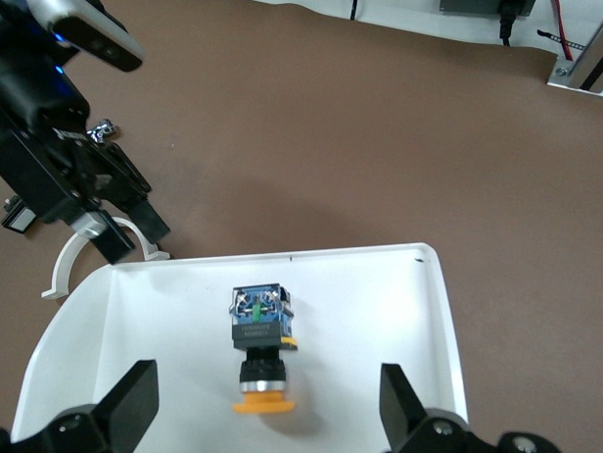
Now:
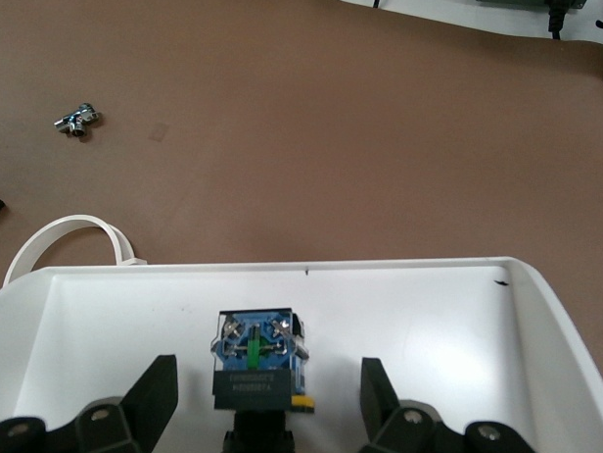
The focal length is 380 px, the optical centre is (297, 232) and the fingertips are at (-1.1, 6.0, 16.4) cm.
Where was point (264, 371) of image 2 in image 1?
[263, 323]
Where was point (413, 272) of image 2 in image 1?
[361, 256]
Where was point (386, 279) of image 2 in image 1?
[343, 262]
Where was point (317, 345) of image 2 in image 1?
[299, 307]
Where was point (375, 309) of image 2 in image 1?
[336, 282]
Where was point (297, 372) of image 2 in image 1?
[284, 323]
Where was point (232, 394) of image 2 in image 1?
[244, 338]
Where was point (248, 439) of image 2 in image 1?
[255, 363]
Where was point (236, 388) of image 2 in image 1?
[246, 334]
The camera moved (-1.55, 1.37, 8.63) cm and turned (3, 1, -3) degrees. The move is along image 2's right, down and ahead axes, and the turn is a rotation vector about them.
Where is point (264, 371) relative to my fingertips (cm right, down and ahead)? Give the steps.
Same point in image 1: (263, 323)
Lens distortion: small
Corrected for the turn = (263, 323) rotated by (-3, -1, 3) degrees = (250, 342)
Disparity in y = 342 - 371 = -29 px
Pixels from centre = 342 - 232 = 110 px
Depth = (focal length * move down - pixels from centre * move ahead) / disparity = (380 * 1.37 - 110 * 8.63) / (-29) = (520.6 - 949.3) / (-29) = -428.7 / (-29) = 14.8 cm
Right of the camera = (x - centre x) * depth / focal length = (264 - 297) * 14.8 / 380 = -1.3 cm
Down from the camera = (y - centre y) * depth / focal length = (371 - 232) * 14.8 / 380 = 5.4 cm
From the fingertips = (right, down, depth) - fingertips = (-1.3, 5.4, 14.8) - (-1.1, 6.0, 16.4) = (-0.2, -0.6, -1.6) cm
Would the fingertips close on that exact spot? yes
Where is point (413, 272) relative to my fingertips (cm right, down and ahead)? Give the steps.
Same point in image 1: (361, 256)
Lens distortion: small
Corrected for the turn = (361, 256) rotated by (-3, -1, 3) degrees = (353, 279)
Disparity in x = 353 - 413 = -60 px
Pixels from centre = 353 - 297 = 56 px
Depth = (focal length * move right - pixels from centre * move ahead) / disparity = (380 * (-1.55) - 56 * 8.63) / (-60) = (-589 - 483.28) / (-60) = -1072.28 / (-60) = 17.9 cm
Right of the camera = (x - centre x) * depth / focal length = (413 - 297) * 17.9 / 380 = 5.5 cm
Down from the camera = (y - centre y) * depth / focal length = (272 - 232) * 17.9 / 380 = 1.9 cm
From the fingertips = (right, down, depth) - fingertips = (5.5, 1.9, 17.9) - (-1.1, 6.0, 16.4) = (6.6, -4.1, 1.5) cm
Would the fingertips close on that exact spot? no
